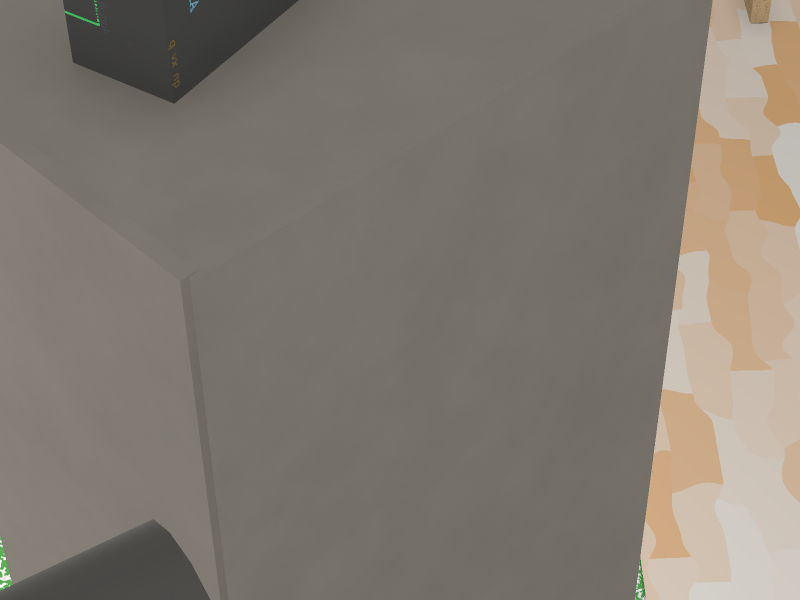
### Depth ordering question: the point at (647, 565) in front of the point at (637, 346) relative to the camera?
No

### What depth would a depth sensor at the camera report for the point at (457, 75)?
Maybe 0.808 m.

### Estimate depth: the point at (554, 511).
1.056 m, roughly.

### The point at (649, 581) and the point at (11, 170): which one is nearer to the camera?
The point at (11, 170) is nearer the lens.

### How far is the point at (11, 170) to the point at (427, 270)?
They're about 0.191 m apart.

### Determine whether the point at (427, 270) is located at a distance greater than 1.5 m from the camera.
No

